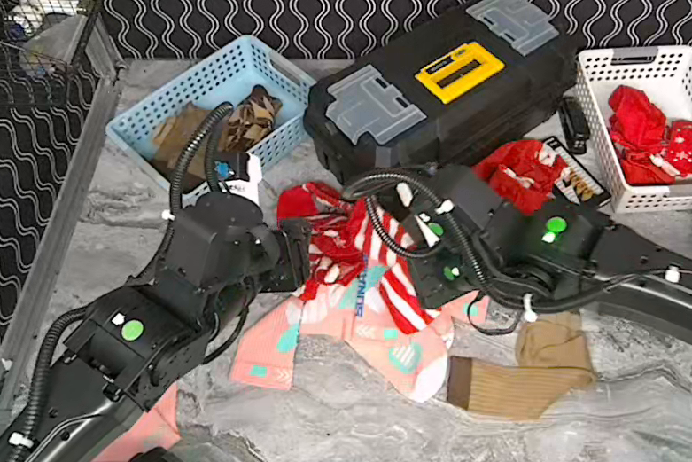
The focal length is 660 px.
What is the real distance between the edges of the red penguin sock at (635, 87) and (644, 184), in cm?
15.6
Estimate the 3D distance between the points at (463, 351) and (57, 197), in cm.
70.8
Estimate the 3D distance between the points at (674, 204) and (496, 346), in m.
0.360
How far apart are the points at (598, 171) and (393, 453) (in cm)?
53.0
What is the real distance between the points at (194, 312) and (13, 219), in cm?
58.9
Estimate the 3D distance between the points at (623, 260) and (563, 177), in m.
0.542
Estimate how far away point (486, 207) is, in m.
0.581
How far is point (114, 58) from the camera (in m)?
1.238
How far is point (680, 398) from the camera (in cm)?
85.8
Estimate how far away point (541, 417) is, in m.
0.840
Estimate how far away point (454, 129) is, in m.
0.935
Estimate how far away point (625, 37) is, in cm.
122.6
